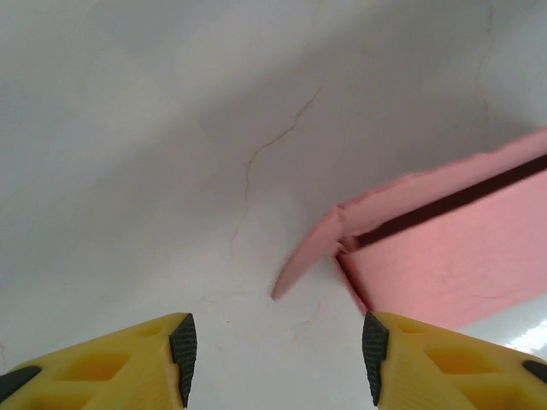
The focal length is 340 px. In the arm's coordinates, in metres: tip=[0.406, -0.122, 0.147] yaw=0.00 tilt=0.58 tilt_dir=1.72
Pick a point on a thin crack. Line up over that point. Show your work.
Thin crack: pixel (308, 104)
Going straight down, the gripper lands at: (299, 282)
Offset right in the picture ~ 0.010 m
Offset up in the picture ~ 0.119 m
Picture right, in the arm's axes = (cos(yaw), sin(yaw)) = (cos(0.00), sin(0.00)) = (1.000, 0.000)
Picture up, in the arm's axes = (-sin(yaw), cos(yaw)) = (0.000, 1.000)
Move = offset right * picture right + offset up * picture up = 0.010 * (1.000, 0.000) + 0.119 * (0.000, 1.000) = (0.010, 0.119) m
Goal = tip + move = (0.406, -0.122) + (0.010, 0.119) = (0.416, -0.003) m
Length of the move = sqrt(0.010**2 + 0.119**2) = 0.119 m
Lined up already (within 0.02 m)? 0.119 >= 0.02, so no
